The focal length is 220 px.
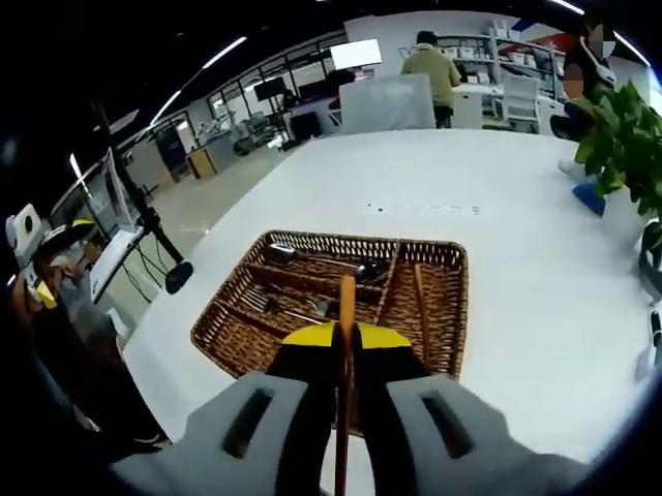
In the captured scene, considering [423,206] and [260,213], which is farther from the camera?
[260,213]

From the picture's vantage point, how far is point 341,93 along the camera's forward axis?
933mm

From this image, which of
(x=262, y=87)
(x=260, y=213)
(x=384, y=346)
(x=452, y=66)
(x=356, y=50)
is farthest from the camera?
(x=262, y=87)

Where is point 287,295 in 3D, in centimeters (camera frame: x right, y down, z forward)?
(-8.9, 10.3, 33.3)

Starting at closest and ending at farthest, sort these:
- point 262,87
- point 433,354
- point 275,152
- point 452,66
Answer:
point 433,354 → point 452,66 → point 262,87 → point 275,152

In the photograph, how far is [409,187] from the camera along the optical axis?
1.627 feet

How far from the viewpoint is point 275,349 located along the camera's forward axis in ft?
0.86

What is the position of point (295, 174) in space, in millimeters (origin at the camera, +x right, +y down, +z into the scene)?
(-167, -201, 747)

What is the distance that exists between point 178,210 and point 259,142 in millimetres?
2687

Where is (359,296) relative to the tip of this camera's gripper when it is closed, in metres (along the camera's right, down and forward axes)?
(0.011, 0.031, 0.154)

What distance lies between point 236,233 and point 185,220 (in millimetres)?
3221

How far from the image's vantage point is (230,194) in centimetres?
301.8

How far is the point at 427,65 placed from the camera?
1477 millimetres

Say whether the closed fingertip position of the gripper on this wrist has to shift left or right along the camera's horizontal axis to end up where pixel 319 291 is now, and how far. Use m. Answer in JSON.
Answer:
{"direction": "left", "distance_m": 0.046}

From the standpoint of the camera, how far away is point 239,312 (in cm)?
28.2

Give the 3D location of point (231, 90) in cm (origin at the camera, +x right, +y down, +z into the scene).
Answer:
(-321.4, -406.3, 476.7)

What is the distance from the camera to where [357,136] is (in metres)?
0.92

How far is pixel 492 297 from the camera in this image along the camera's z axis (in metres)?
0.24

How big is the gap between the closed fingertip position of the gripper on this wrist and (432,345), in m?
0.15

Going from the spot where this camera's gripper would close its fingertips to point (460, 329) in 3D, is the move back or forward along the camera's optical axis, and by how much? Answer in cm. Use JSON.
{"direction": "forward", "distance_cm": 5.7}

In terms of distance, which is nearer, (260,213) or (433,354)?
(433,354)

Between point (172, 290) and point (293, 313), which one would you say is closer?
point (293, 313)

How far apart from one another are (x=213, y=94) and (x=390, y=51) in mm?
5046

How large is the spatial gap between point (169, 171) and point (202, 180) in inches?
58.73

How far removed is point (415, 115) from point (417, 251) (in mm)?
790

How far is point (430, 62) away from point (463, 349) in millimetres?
2209

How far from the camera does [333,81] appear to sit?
1.62 m
